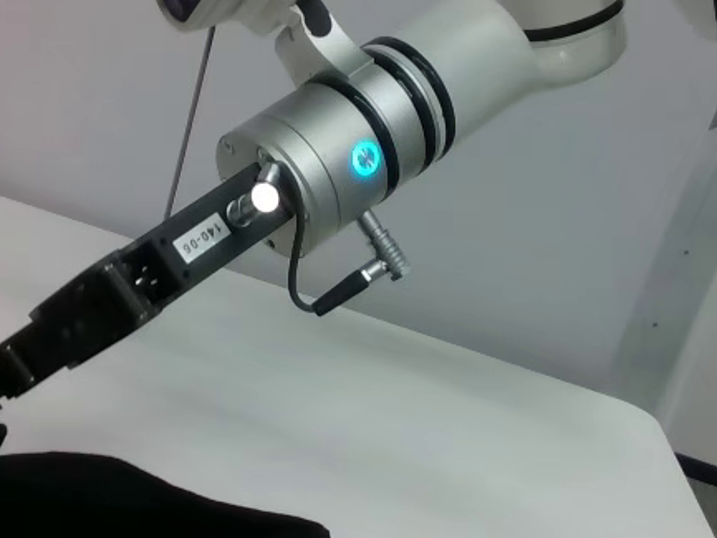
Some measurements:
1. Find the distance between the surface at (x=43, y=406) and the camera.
around 485mm
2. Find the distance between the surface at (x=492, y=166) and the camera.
around 771mm
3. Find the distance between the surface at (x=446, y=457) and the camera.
around 570mm
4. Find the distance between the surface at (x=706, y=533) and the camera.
around 577mm
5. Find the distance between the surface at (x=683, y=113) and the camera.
around 749mm
